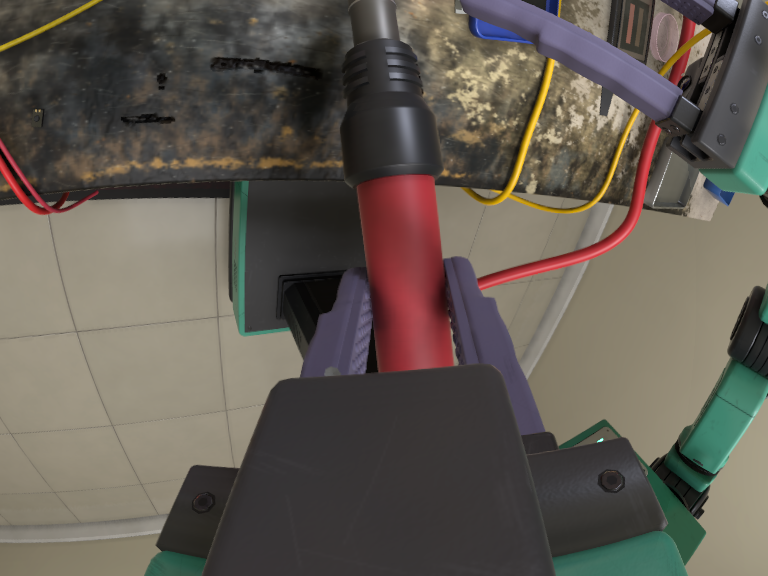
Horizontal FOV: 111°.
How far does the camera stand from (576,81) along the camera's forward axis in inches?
10.39

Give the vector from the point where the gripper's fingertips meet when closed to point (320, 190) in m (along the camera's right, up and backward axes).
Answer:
(-0.140, 0.197, -0.625)

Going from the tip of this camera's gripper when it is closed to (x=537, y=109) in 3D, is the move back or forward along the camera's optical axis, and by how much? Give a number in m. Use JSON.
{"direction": "forward", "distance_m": 0.088}

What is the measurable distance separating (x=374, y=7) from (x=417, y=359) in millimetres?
144

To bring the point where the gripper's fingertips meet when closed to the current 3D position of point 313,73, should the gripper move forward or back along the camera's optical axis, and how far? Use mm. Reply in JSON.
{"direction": "forward", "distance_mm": 21}

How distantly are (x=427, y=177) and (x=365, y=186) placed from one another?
0.023 m

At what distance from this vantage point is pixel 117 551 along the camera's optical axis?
52.55 inches

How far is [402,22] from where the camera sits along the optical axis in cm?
18.8

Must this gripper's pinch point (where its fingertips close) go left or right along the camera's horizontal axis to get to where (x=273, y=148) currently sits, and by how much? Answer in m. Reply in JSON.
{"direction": "left", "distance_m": 0.070}

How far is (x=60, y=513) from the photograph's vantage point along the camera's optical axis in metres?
1.263

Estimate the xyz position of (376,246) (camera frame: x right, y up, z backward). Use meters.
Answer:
(-0.003, 0.015, -0.145)

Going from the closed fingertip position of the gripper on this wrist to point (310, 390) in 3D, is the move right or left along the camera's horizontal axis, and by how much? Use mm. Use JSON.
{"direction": "left", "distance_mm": 19}

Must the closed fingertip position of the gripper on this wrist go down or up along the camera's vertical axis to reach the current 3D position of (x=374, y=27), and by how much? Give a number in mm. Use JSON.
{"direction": "up", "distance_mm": 102}

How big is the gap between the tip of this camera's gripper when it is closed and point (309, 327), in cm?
62.5

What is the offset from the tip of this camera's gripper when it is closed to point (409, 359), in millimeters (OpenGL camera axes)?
(-1, -30, 24)

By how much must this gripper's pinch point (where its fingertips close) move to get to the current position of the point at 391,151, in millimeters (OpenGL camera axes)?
(-8, 44, 35)

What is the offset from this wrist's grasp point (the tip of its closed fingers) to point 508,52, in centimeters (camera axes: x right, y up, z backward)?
(7.3, 15.5, -5.8)

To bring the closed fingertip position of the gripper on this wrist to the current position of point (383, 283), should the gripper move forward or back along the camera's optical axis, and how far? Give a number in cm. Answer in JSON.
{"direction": "back", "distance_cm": 2.3}

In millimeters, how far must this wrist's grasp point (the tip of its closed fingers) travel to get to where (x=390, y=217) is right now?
36
